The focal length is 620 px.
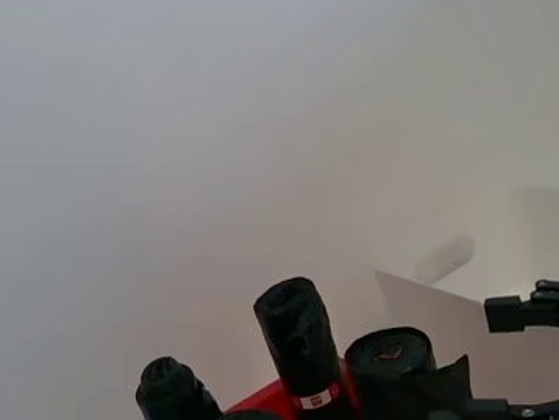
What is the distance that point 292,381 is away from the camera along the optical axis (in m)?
0.41

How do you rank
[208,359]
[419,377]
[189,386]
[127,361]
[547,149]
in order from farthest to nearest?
[547,149] → [208,359] → [127,361] → [189,386] → [419,377]

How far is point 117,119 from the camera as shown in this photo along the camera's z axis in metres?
0.49

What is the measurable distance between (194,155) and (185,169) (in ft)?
0.05

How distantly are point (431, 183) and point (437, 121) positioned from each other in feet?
0.21

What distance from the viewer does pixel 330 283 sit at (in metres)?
0.61

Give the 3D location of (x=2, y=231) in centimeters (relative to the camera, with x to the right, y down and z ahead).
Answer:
(-20.6, 1.6, 45.4)

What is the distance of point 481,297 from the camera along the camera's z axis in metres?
0.61

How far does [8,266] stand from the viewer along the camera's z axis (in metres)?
0.46

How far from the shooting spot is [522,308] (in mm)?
317

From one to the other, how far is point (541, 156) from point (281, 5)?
14.94 inches

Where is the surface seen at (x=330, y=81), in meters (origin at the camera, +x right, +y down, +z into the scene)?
(0.047, -0.118, 0.576)

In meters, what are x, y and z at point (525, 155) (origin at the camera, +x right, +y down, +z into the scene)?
(0.286, -0.063, 0.719)

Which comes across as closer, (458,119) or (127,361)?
(127,361)

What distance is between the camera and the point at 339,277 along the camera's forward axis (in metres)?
0.61

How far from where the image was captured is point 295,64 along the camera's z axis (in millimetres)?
557

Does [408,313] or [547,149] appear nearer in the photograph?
[408,313]

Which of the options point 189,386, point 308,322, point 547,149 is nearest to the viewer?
point 189,386

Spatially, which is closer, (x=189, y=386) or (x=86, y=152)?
(x=189, y=386)

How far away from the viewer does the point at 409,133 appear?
0.63 metres

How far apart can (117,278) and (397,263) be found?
0.25 m

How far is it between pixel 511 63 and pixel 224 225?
14.92 inches

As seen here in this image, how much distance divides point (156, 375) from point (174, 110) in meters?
0.23
